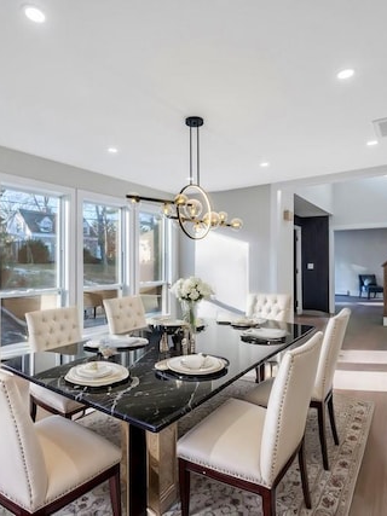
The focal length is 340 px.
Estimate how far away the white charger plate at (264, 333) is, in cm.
279.9
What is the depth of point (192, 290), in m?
2.611
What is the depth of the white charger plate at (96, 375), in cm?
181.2
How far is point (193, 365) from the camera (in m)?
1.976
